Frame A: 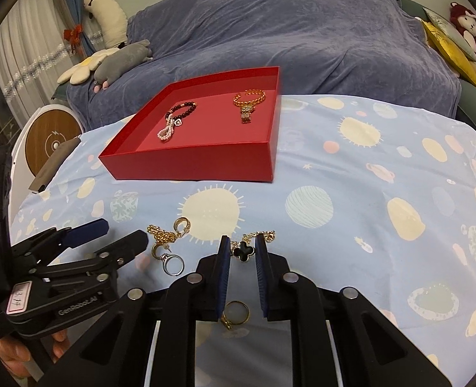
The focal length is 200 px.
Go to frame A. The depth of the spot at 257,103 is 0.305 metres.
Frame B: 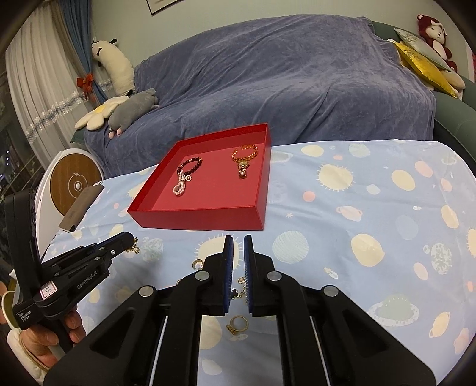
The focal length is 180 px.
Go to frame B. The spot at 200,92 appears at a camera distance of 1.038 metres.
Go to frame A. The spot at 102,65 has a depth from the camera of 0.785 metres.
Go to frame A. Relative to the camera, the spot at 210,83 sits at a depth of 0.346 metres.
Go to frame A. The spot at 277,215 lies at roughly 0.176 metres from the camera.
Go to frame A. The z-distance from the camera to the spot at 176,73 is 0.706 metres.
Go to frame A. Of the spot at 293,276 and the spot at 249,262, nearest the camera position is the spot at 293,276.
